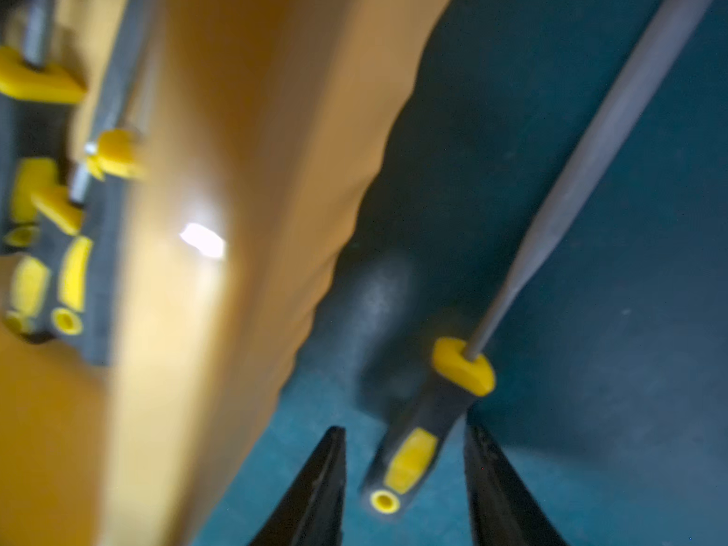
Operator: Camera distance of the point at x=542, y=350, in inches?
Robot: 3.2 inches
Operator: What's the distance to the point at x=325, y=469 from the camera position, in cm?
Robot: 8.3 centimetres
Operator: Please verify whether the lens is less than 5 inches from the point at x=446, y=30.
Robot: yes
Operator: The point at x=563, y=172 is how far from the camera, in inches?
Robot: 2.6 inches
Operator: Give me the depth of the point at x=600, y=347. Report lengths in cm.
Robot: 7.7 centimetres
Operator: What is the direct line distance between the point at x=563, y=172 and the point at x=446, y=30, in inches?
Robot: 1.5 inches
